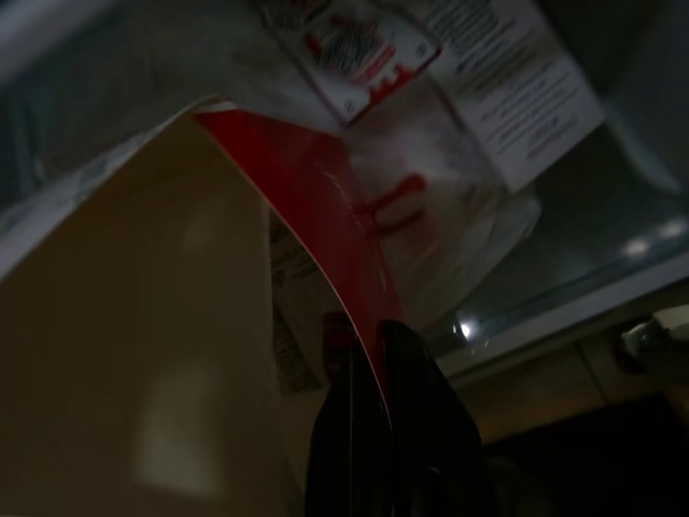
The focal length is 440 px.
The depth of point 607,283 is 22.1cm.
